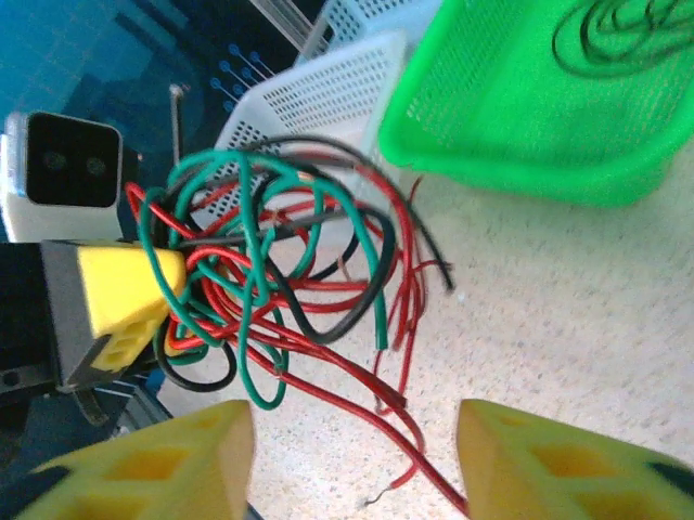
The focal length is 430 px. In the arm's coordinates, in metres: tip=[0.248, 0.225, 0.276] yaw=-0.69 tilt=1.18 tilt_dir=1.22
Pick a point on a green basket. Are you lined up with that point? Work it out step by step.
Green basket: at (504, 105)
Where the gripper would land if lowered vertically: (618, 504)
Gap right in the image ≈ 0.014 m (measured parallel to the ground, though from here the point appears left of the landing spot)
Gap up in the image ≈ 0.374 m
Image right, in the arm's axes = (cos(yaw), sin(yaw)) = (cos(-0.69), sin(-0.69)) = (0.771, -0.637)
Image up, in the arm's axes = (-sin(yaw), cos(yaw)) = (0.637, 0.771)
Move = gap right * image right + gap up * image up = 0.014 * (0.771, -0.637) + 0.374 * (0.637, 0.771) = (0.249, 0.279) m
New position = tip + move = (0.248, 0.225) + (0.249, 0.279) = (0.497, 0.504) m
Distance to move = sqrt(0.249^2 + 0.279^2) = 0.374 m
Lined up (within 0.02 m)? 0.374 >= 0.02, so no
